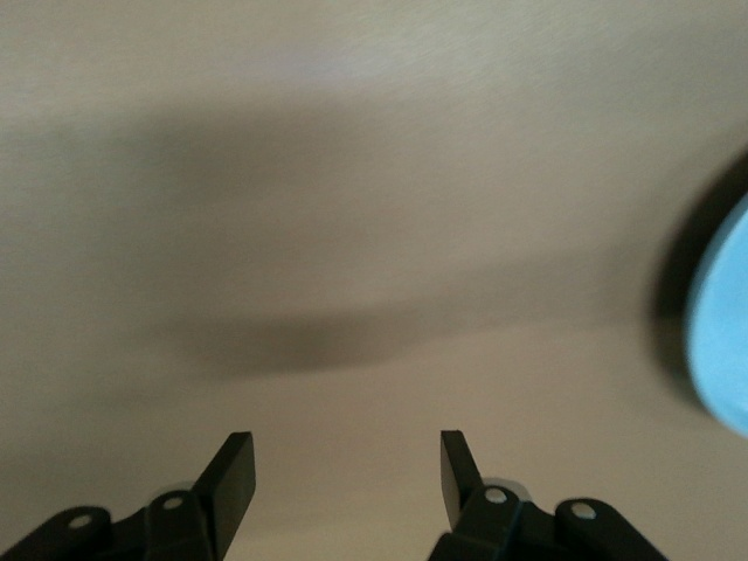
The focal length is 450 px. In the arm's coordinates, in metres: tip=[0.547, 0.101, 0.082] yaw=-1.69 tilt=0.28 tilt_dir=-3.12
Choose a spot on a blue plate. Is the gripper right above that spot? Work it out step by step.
Blue plate: pixel (718, 297)
Spot straight below the gripper: (348, 333)
Error right in the image ≈ 0.200 m
Error up in the image ≈ 0.016 m
Image right, in the arm's axes = (cos(yaw), sin(yaw)) = (cos(-1.69), sin(-1.69)) = (-0.119, -0.993)
Image up, in the arm's axes = (-sin(yaw), cos(yaw)) = (0.993, -0.119)
Move = error right × image right + error up × image up = 0.200 × (-0.119, -0.993) + 0.016 × (0.993, -0.119) = (-0.008, -0.201) m
Goal = tip + move = (0.547, 0.101) + (-0.008, -0.201) = (0.539, -0.100) m
Length of the move = √((-0.008)² + (-0.201)²) = 0.201 m
Lined up (within 0.02 m)? 0.201 ≥ 0.02, so no
